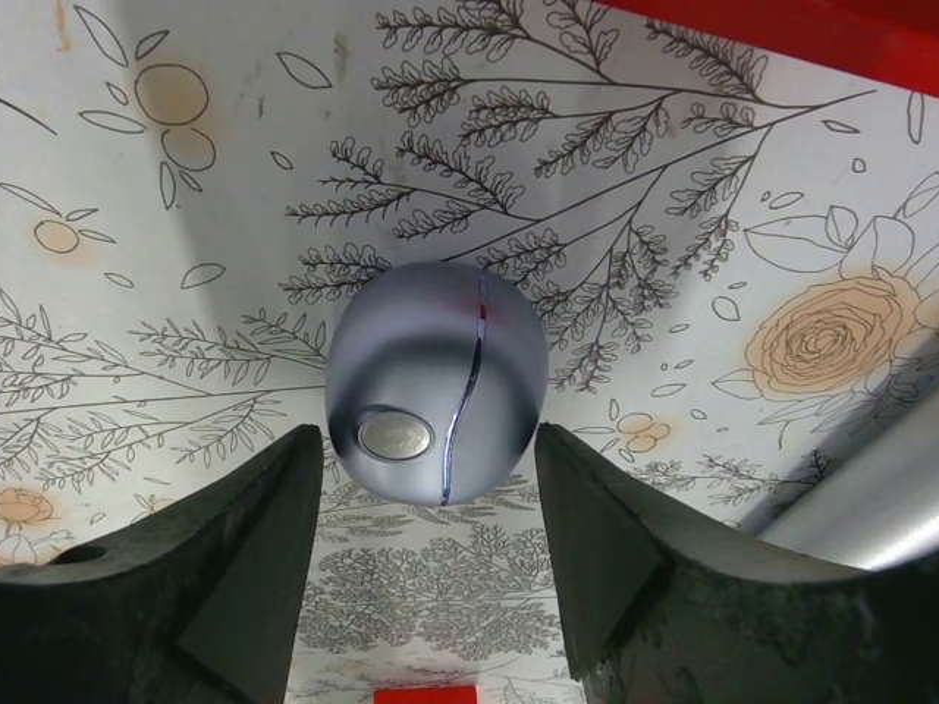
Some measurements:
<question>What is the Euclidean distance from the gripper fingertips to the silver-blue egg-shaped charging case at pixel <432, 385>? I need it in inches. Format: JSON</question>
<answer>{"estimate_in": 1.0}</answer>
